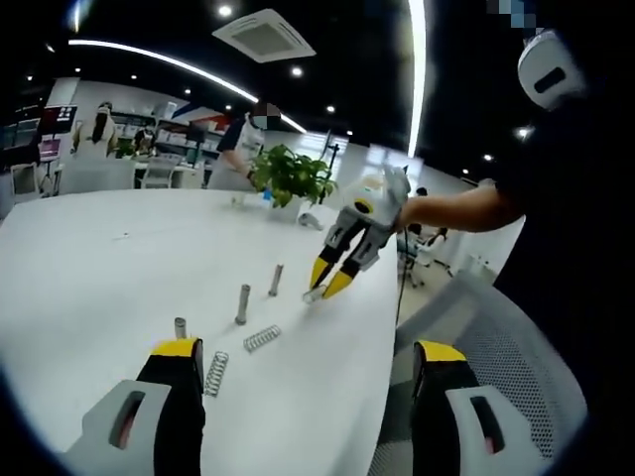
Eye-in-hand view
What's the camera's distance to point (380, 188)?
24.1 centimeters
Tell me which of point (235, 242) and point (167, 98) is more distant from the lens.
point (167, 98)
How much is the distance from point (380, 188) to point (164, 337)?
31.3 centimeters
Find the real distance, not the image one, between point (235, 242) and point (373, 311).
37.3 centimeters
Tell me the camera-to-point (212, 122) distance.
424.5 centimeters
